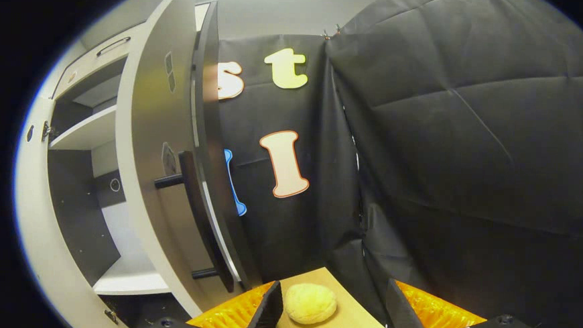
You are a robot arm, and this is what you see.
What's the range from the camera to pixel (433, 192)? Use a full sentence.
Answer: The depth of pixel (433, 192) is 561 millimeters.
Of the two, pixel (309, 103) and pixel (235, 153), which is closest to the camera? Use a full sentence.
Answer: Weighing pixel (309, 103) against pixel (235, 153) for camera distance, the nearer is pixel (235, 153).
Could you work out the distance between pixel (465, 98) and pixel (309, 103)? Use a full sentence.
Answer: The distance separating pixel (465, 98) and pixel (309, 103) is roughly 690 millimeters.
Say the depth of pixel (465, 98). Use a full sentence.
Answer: From where the picture was taken, pixel (465, 98) is about 395 millimeters away.
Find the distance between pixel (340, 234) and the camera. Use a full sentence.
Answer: Pixel (340, 234) is at a depth of 945 millimeters.
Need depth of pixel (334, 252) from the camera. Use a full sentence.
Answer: Pixel (334, 252) sits 945 millimeters from the camera.
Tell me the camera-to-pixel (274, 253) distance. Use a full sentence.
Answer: From the viewpoint of this photo, pixel (274, 253) is 861 millimeters away.
